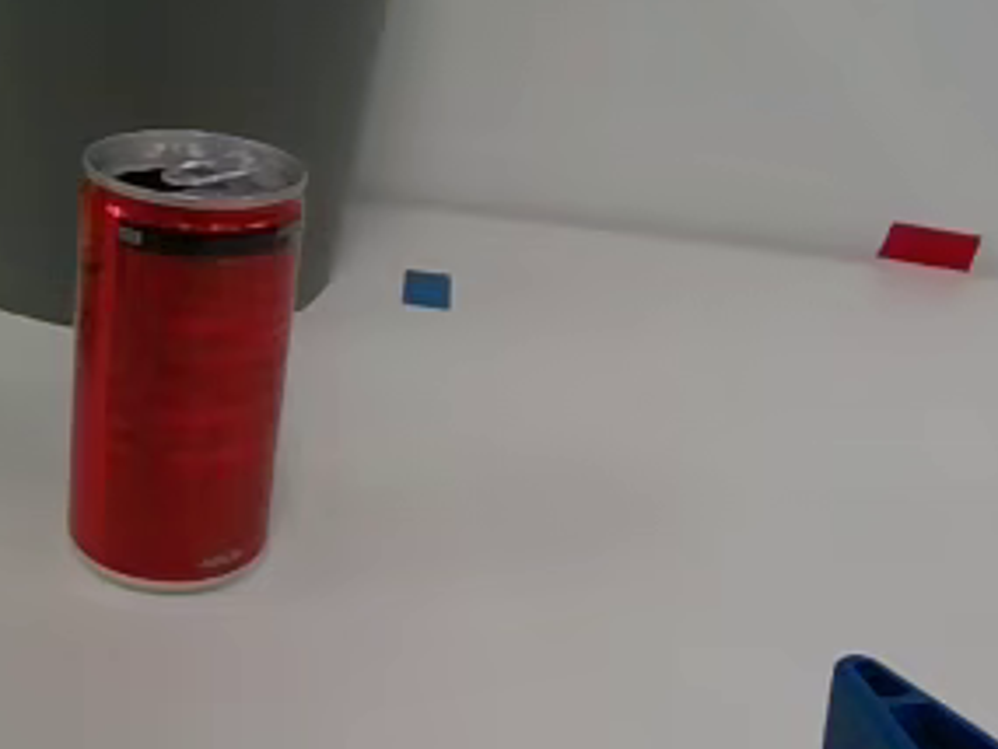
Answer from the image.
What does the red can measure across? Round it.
5 cm
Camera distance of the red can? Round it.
31 cm
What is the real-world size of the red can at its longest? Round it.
11 cm
